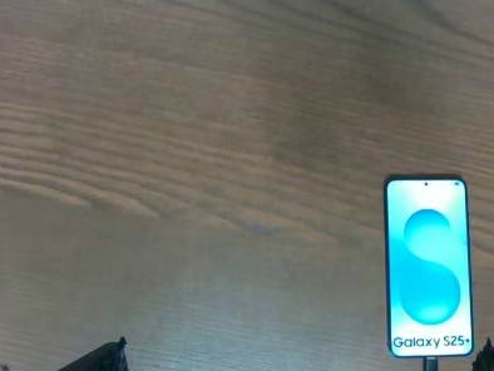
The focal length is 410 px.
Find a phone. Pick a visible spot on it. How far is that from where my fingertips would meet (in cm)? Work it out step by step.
Where the fingertips would meet: at (301, 370), depth ≈ 9.5 cm
Phone: at (429, 271), depth ≈ 36.0 cm
Ahead = object depth - fingertip depth = 36.0 - 9.5 = 26.5 cm
Right of the fingertips ≈ 11.0 cm
Down from the fingertips ≈ 0.6 cm
Total distance = √(ahead² + right² + down²) = √(26.5² + 11.0² + 0.6²) = 28.7 cm
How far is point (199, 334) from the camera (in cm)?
35.1
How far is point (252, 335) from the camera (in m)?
0.353
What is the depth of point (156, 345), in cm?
34.7
